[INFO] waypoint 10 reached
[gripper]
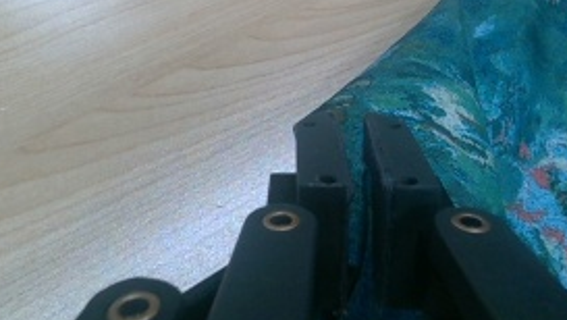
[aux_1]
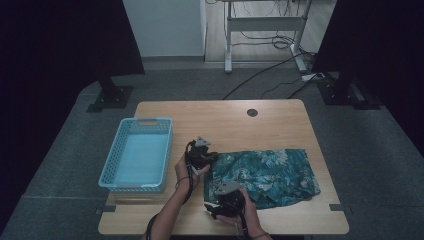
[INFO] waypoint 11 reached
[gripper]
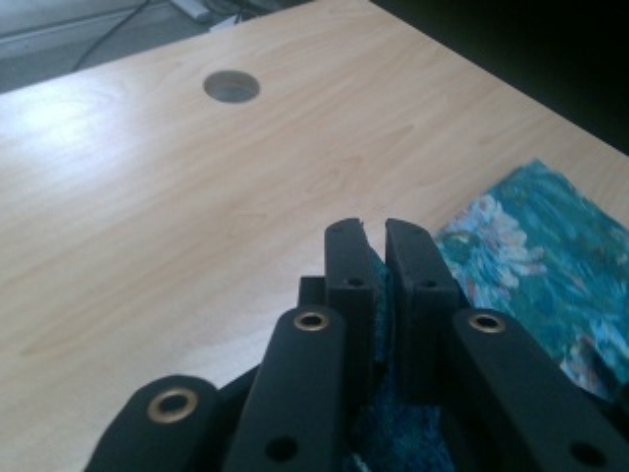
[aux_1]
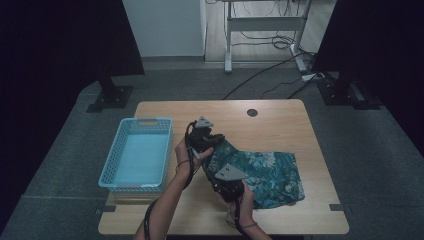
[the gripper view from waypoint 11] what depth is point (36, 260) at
The range from the camera to point (36, 260) is 10.1 inches.
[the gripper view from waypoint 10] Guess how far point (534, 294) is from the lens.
The camera is separated from point (534, 294) by 2.2 inches.
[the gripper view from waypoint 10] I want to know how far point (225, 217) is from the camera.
Relative to the camera, point (225, 217) sits at a depth of 5.8 inches.
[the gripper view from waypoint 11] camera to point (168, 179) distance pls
The image puts point (168, 179) at a depth of 12.1 inches.
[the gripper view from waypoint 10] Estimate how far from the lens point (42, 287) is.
Judging by eye, point (42, 287) is 5.2 inches from the camera.
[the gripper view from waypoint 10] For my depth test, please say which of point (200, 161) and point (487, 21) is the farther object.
When point (200, 161) and point (487, 21) are compared by camera distance, the farther is point (487, 21).
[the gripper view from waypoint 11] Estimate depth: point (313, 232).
From where the picture was taken, point (313, 232) is about 11.5 inches away.
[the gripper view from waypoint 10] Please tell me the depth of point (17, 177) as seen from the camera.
Seen from the camera, point (17, 177) lies at a depth of 5.7 inches.
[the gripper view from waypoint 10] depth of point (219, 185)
From where the picture was taken, point (219, 185) is about 6.0 inches away.
